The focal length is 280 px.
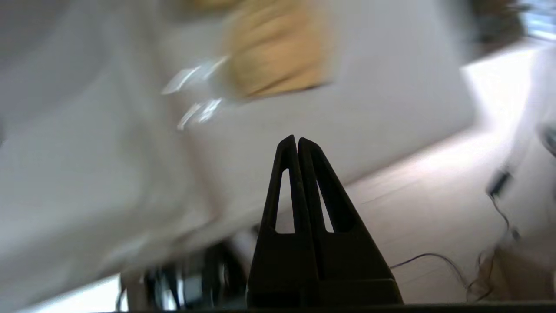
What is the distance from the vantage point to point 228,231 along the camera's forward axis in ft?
1.145

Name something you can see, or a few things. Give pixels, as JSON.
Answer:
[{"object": "towel", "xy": [278, 48]}]

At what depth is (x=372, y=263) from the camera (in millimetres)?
72
